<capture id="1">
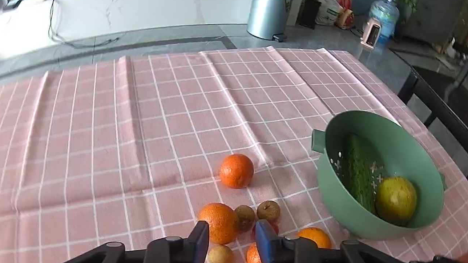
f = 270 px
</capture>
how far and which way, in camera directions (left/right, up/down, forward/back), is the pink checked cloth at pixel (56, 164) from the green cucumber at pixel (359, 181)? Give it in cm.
41.2 to the left, then 2.1 up, then 0.8 back
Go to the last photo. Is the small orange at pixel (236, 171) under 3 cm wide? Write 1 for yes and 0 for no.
0
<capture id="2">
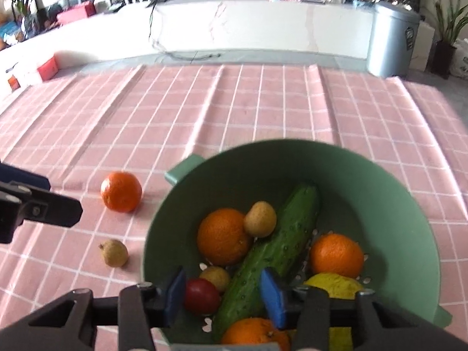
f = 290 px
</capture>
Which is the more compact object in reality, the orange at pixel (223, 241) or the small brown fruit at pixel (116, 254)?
small brown fruit
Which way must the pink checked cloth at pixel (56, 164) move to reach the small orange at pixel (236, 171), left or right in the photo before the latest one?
right
